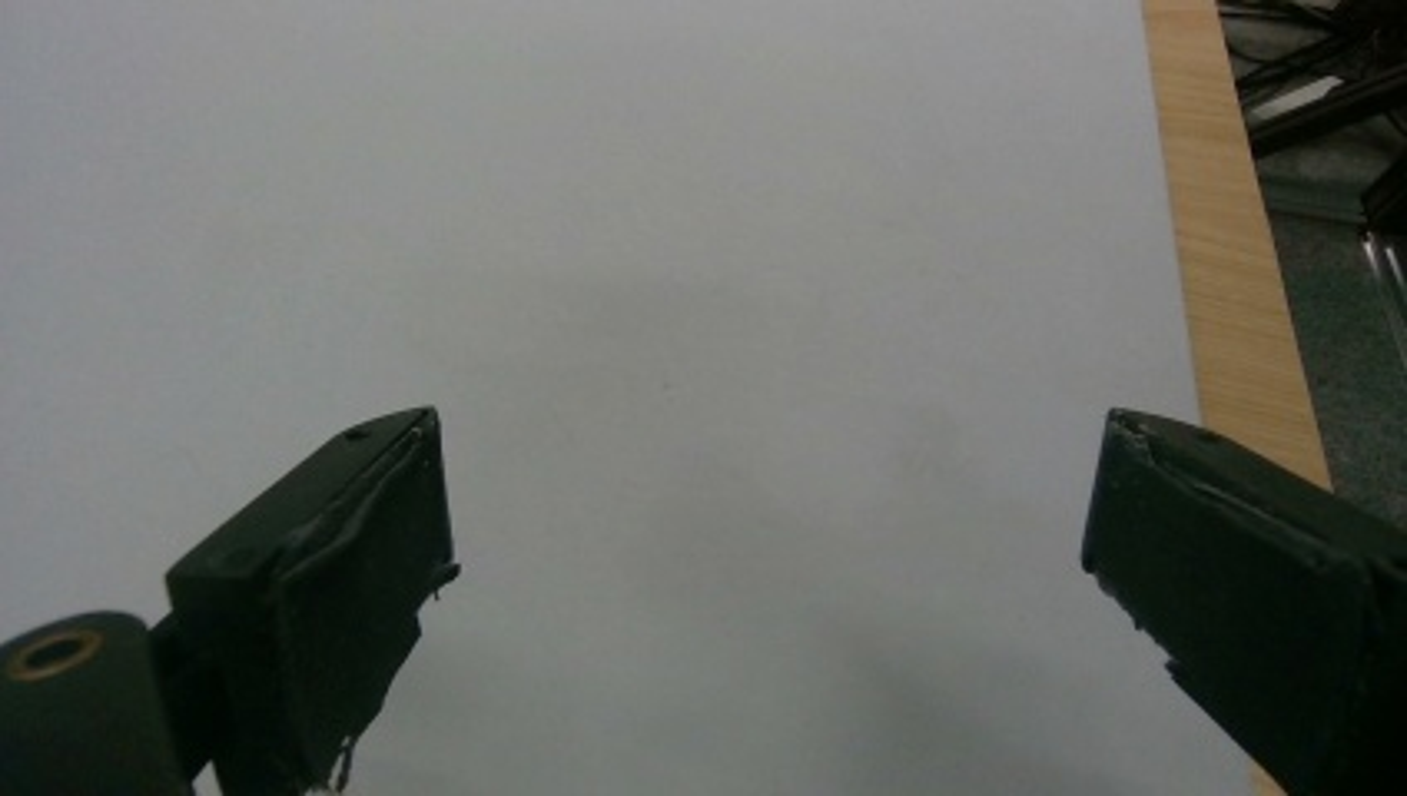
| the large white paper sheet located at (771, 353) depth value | 0.17 m |
